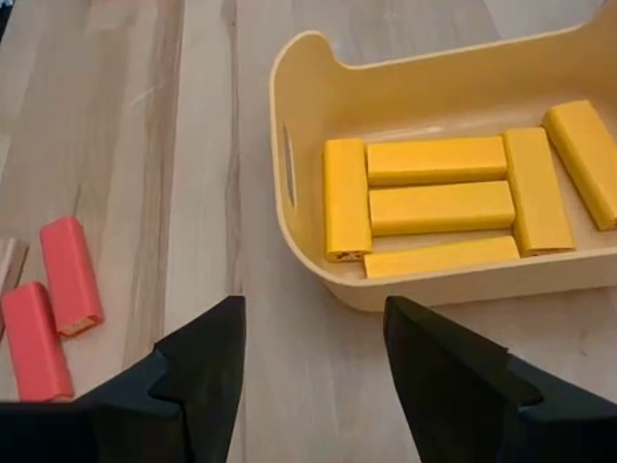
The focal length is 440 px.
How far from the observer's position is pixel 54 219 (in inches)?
11.45

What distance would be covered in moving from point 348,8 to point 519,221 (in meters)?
0.217

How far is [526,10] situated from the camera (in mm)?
320

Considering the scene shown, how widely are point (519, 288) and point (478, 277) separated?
42 millimetres

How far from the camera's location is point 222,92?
32.4cm

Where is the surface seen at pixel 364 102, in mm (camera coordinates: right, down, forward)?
(33, -77, 265)

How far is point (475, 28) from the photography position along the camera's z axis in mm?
319

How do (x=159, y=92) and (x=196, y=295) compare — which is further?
(x=159, y=92)

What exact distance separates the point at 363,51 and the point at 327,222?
150 millimetres

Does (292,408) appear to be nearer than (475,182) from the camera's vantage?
Yes

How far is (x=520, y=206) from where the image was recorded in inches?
9.21

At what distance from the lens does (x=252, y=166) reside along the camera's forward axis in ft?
0.950

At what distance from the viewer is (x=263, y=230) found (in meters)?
0.267

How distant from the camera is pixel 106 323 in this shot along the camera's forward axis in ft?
0.827

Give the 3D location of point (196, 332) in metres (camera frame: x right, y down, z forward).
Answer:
(-0.020, 0.018, 0.079)

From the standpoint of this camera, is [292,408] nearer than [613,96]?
Yes

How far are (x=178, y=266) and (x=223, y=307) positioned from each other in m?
0.181

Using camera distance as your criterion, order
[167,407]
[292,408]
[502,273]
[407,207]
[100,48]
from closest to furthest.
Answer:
[167,407] < [502,273] < [292,408] < [407,207] < [100,48]

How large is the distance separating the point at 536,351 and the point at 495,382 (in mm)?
177

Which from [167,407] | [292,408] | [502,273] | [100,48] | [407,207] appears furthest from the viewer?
[100,48]

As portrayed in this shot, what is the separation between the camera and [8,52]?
0.383 metres

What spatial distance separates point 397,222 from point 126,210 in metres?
0.175

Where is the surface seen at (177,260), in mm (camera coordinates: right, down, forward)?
(-81, 18, 265)
